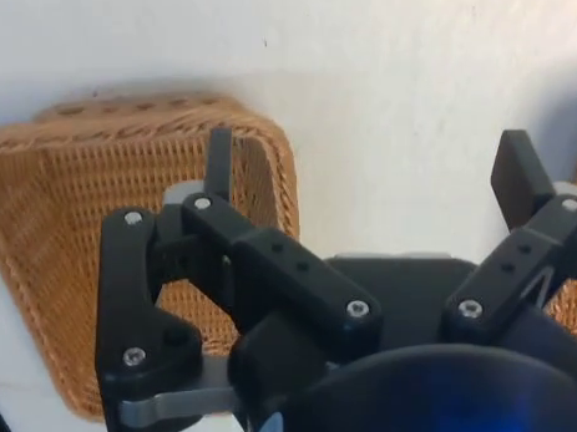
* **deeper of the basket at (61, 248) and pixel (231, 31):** the basket at (61, 248)
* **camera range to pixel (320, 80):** 49.2 centimetres
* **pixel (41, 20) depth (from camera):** 45.3 centimetres
